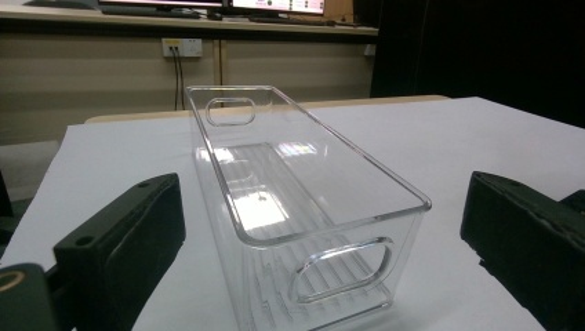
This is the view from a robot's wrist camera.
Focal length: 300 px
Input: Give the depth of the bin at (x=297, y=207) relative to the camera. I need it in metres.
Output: 0.263
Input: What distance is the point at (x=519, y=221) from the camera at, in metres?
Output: 0.069
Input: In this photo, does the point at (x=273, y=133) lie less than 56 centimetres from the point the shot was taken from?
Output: yes
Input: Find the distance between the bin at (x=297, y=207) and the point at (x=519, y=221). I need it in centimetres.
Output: 20.1
